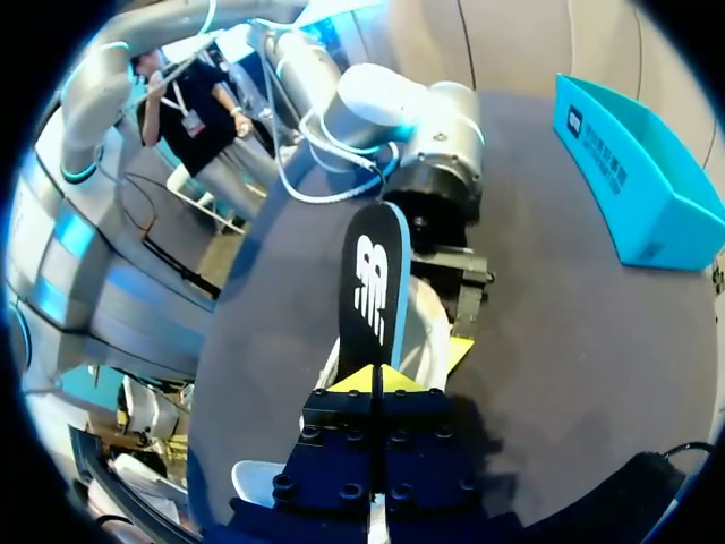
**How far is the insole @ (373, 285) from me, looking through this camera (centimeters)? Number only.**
12.7

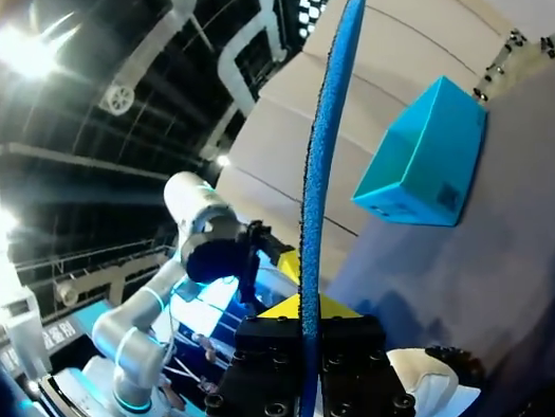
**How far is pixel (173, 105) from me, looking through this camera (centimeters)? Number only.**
401.0

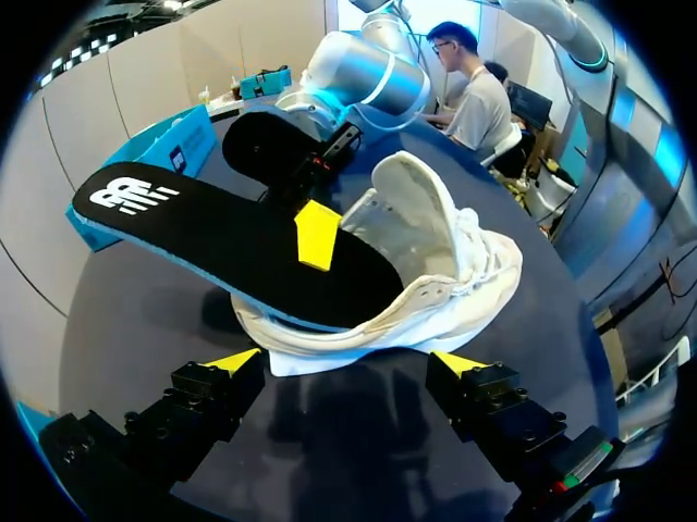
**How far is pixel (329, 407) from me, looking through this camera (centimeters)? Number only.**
17.3

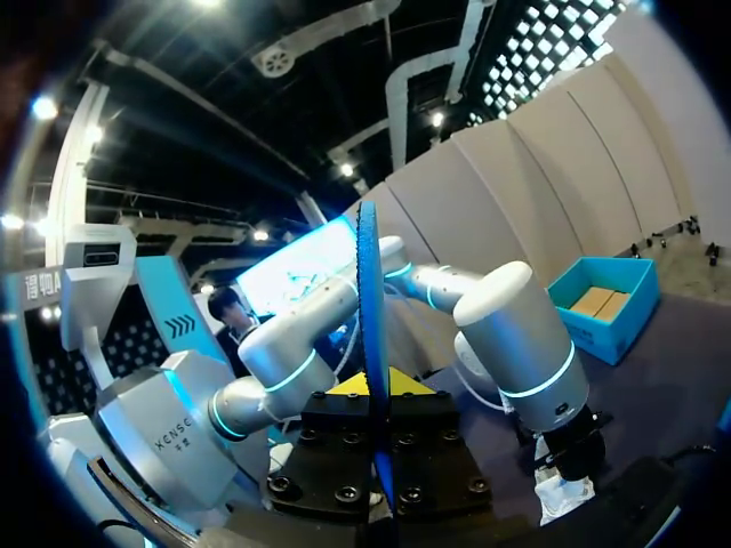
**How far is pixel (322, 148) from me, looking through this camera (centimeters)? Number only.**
465.5

